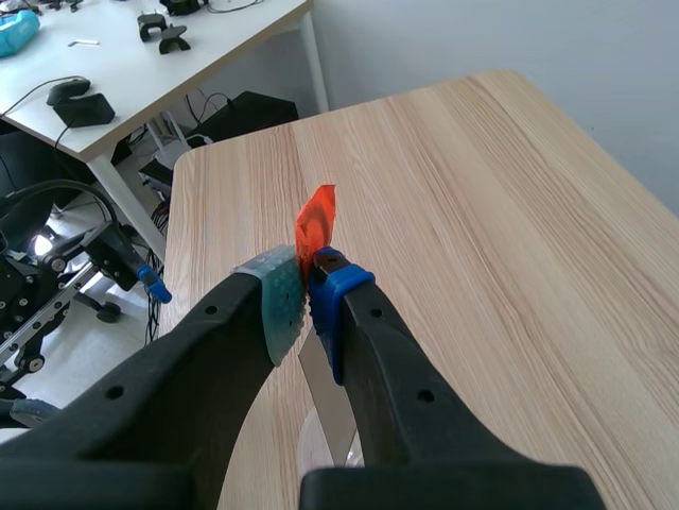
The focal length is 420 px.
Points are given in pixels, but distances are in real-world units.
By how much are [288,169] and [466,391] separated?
1.325 ft

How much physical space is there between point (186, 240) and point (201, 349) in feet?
1.715

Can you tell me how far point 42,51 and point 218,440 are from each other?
1.436m

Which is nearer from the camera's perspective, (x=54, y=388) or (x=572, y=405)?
(x=572, y=405)

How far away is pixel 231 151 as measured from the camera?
679mm

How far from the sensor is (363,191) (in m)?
0.570

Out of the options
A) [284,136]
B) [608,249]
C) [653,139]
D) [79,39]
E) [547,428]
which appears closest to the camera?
[547,428]

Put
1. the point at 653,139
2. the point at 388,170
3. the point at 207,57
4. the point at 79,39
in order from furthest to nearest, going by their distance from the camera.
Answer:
the point at 79,39, the point at 207,57, the point at 653,139, the point at 388,170

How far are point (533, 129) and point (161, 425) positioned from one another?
64.6cm

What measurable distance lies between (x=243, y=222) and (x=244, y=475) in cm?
31.7

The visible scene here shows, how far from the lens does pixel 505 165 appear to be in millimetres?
561

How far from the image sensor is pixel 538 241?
0.473 m

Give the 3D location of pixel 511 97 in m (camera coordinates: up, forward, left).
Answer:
(0.248, 0.657, -0.264)

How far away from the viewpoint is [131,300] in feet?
4.781

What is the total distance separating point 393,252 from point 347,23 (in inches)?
32.89

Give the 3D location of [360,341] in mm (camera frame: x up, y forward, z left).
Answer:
(-18, 85, -3)

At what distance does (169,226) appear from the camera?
1.918 ft

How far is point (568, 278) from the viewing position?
43.7cm

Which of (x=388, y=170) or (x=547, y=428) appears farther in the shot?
(x=388, y=170)

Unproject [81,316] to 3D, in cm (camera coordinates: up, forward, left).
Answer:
(-22.2, 144.2, 93.1)

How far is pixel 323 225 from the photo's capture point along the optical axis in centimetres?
12.7

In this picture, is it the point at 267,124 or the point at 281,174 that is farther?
the point at 267,124

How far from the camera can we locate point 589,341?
15.37 inches
